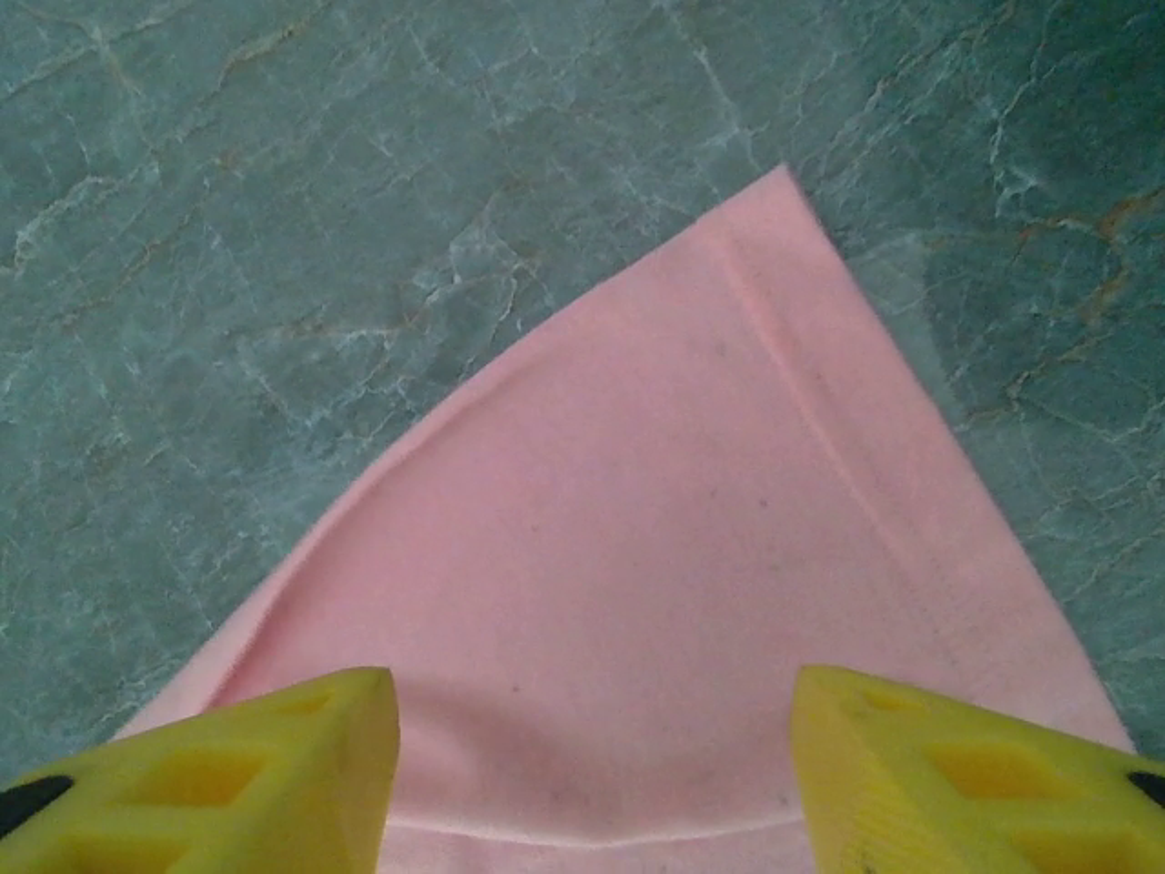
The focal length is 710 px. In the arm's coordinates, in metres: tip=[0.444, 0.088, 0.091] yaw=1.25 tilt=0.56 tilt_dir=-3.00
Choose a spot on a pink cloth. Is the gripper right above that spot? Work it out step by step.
Pink cloth: pixel (701, 490)
Going straight down, the gripper lands at: (676, 599)
Gap right in the picture ≈ 0.005 m
Gap up in the picture ≈ 0.025 m
Picture right, in the arm's axes = (cos(yaw), sin(yaw)) = (cos(1.25), sin(1.25)) = (0.315, 0.949)
Picture up, in the arm's axes = (-sin(yaw), cos(yaw)) = (-0.949, 0.315)
Move = gap right × picture right + gap up × picture up = 0.005 × (0.315, 0.949) + 0.025 × (-0.949, 0.315) = (-0.022, 0.013) m
Goal = tip + move = (0.444, 0.088) + (-0.022, 0.013) = (0.422, 0.101) m
Length of the move = √((-0.022)² + 0.013²) = 0.026 m
Lined up (within 0.02 m)? 0.026 ≥ 0.02, so no
